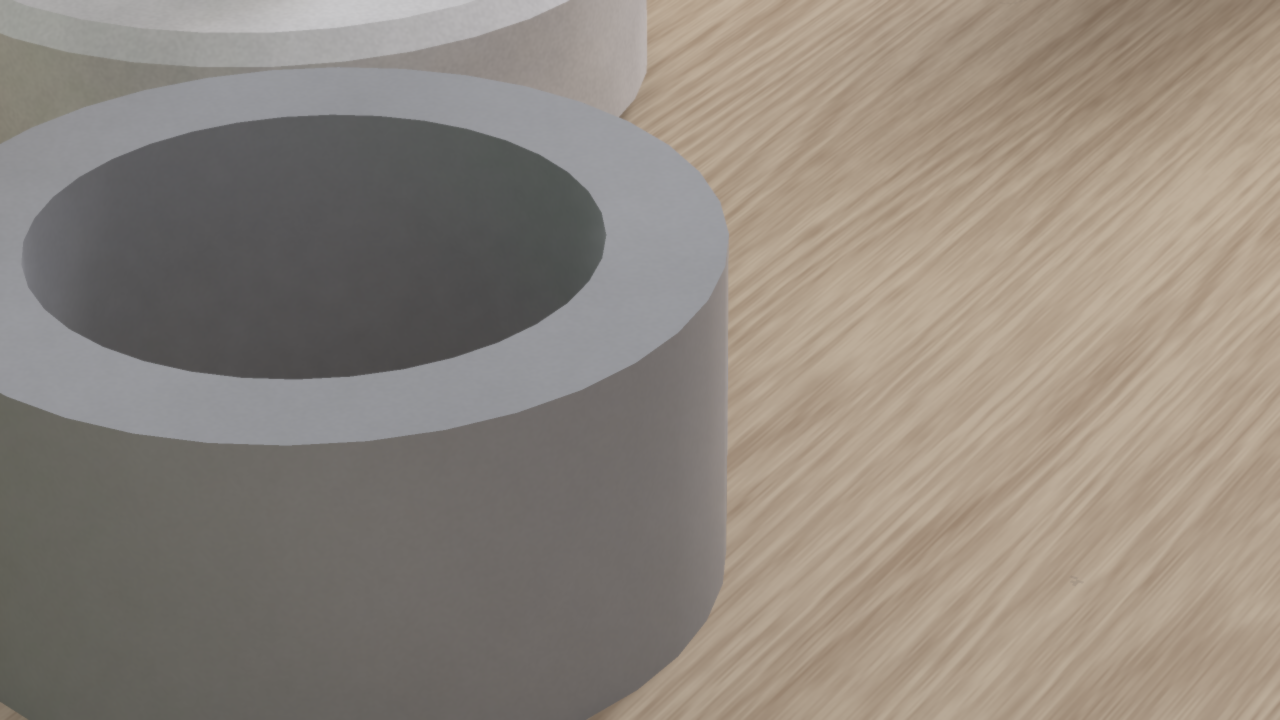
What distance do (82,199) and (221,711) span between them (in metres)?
0.083

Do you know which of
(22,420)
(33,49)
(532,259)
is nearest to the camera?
(22,420)

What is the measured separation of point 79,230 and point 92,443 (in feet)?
0.220

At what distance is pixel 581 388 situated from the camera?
0.456 m

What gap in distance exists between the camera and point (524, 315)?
52.9 centimetres

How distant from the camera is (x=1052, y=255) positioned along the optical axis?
59.2cm

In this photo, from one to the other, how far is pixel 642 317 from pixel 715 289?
0.013m

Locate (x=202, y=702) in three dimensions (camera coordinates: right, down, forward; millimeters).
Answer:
(-54, 42, 464)

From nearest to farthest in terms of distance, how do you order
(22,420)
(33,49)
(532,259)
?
(22,420) → (532,259) → (33,49)

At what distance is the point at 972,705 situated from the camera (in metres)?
0.482

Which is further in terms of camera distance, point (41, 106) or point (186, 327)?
point (41, 106)

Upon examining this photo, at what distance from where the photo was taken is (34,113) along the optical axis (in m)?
0.595

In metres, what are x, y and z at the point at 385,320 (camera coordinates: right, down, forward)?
(-0.036, -0.006, 0.540)

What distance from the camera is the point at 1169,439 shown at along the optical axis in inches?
21.30

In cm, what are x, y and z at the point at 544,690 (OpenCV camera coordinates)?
(-1.2, 4.1, 47.3)

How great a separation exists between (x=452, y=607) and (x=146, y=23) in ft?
0.524

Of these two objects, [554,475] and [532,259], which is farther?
[532,259]

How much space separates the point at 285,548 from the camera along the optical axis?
17.78 inches

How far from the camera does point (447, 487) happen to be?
0.452m

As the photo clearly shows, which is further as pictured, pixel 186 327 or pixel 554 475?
pixel 186 327

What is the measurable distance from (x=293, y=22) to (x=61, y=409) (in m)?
0.146

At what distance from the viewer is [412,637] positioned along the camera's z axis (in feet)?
1.510

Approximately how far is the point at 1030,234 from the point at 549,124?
0.352ft
